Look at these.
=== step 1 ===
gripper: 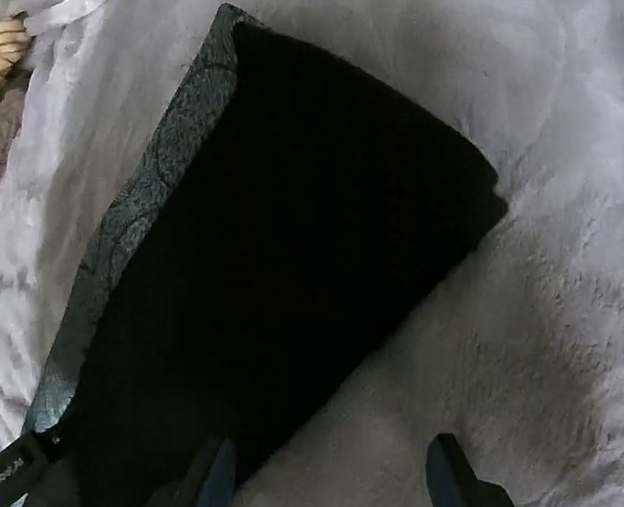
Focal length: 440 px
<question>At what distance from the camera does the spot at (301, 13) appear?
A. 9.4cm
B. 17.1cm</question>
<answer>B.</answer>
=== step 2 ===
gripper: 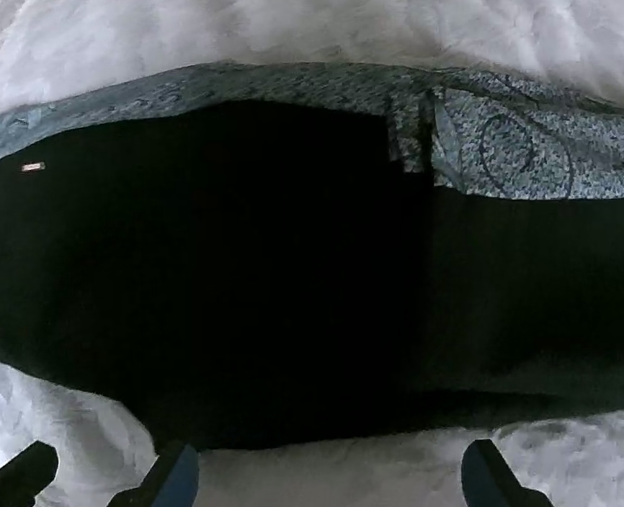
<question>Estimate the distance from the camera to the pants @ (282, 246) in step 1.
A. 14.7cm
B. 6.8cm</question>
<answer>A.</answer>
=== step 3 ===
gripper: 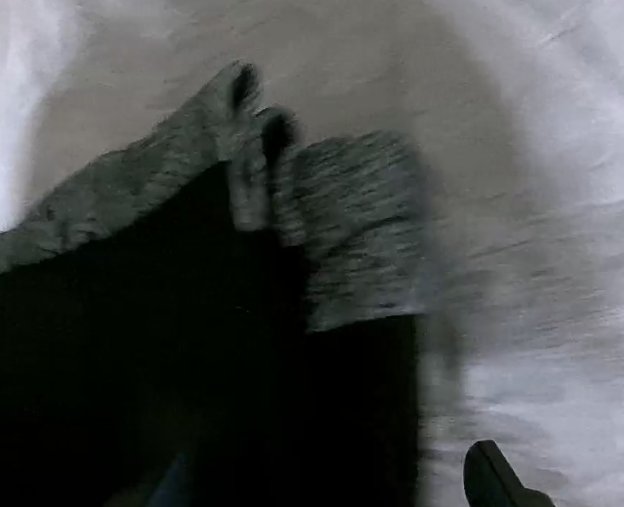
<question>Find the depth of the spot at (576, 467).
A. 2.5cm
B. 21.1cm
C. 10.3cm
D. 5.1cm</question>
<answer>C.</answer>
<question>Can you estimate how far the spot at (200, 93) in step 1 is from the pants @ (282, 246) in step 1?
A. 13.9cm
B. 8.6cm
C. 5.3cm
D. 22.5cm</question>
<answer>B.</answer>
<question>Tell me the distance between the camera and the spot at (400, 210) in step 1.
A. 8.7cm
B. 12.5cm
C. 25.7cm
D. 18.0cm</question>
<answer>B.</answer>
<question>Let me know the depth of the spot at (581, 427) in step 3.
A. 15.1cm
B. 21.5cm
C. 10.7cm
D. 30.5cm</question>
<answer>C.</answer>
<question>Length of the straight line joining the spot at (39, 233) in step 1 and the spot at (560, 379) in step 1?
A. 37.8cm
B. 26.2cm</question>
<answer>A.</answer>
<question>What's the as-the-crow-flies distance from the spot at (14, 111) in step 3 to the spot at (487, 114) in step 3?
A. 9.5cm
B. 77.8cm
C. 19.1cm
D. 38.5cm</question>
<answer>D.</answer>
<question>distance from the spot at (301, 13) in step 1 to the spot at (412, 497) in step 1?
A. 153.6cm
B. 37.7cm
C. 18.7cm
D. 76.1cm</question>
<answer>C.</answer>
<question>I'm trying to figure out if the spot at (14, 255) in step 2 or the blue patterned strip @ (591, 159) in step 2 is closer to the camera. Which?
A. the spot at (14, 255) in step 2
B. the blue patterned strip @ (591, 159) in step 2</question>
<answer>B.</answer>
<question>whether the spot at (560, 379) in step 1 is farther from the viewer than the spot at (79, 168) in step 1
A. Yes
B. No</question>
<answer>B.</answer>
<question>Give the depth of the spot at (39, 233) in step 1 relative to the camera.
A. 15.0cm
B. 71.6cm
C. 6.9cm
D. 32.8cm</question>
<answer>D.</answer>
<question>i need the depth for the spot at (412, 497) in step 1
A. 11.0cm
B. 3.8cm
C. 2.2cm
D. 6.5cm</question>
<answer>A.</answer>
